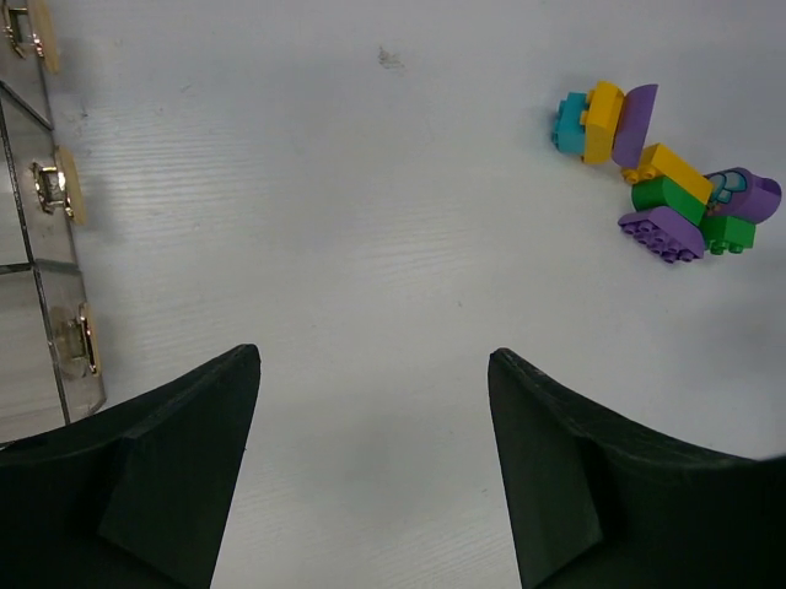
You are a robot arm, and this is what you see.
If a marble started at the yellow brick located at (x=607, y=97) and rolled straight toward the right edge of the photo, would it cross the photo's centre line? -> no
Plotting raw top-origin pixel (x, y) centers on a standard y-up chart, which point sits nearer the chart's top, the green brick located at (x=661, y=190) or the purple brick located at (x=640, y=101)? -> the green brick
Bucketing x into two bins where bin 0 is the right half, which does the purple brick located at (x=640, y=101) fall in, column 1 or column 0? -> column 0
As seen from the camera, a string stretched from the gripper to the yellow brick located at (x=607, y=97) would run in which direction, right or left? -> right
Cropping slivers off the image's upper edge, which object is lost sooner, the purple brick located at (x=640, y=101) or the green brick located at (x=661, y=190)? -> the purple brick
